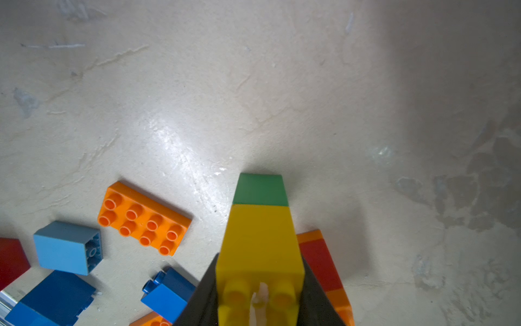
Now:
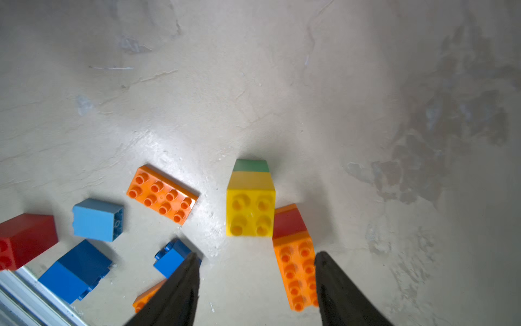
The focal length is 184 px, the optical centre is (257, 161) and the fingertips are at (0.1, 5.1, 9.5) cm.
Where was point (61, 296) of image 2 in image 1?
out of view
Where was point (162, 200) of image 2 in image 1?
[143, 227]
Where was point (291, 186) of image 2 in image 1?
[316, 208]
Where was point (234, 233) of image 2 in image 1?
out of view
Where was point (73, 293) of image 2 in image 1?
out of view
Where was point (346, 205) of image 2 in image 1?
[390, 232]
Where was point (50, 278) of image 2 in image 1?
out of view
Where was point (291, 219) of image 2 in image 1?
[316, 260]
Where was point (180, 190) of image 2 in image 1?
[165, 215]
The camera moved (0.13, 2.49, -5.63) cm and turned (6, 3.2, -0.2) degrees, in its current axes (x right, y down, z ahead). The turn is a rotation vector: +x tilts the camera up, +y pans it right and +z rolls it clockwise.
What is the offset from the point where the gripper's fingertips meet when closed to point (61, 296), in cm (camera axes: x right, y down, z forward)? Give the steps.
Match in image 1: out of view, so can't triangulate
Depth by eye ≈ 18.5 cm
Right of the camera ≈ -19.8 cm
Down from the camera ≈ 12.8 cm
From the fingertips = (right, down, depth) − fingertips = (-19.8, 12.8, 18.5) − (0.1, 5.1, 9.5) = (-19.9, 7.7, 9.0) cm
Between the fingers? no
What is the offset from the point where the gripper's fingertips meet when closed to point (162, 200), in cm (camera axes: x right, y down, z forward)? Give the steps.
Match in image 1: (143, 227)
Lens distortion: small
With the camera's turn undone = (143, 227) rotated by (-6, -3.2, 0.2) degrees = (122, 252)
Disparity in y = 252 − 200 = 52 px
Pixels from centre = 252 − 161 = 91 px
Depth = (focal length × move down − pixels from centre × move ahead) ÷ disparity = (184 × 2.49 − 91 × (-5.63)) ÷ 52 = (458.16 − (-512.33)) ÷ 52 = 970.49 ÷ 52 = 18.7 cm
Right of the camera ≈ -9.7 cm
Down from the camera ≈ 3.7 cm
From the fingertips = (right, down, depth) − fingertips = (-9.7, 3.7, 18.7) − (0.1, 5.1, 9.5) = (-9.8, -1.4, 9.2) cm
Between the fingers? no
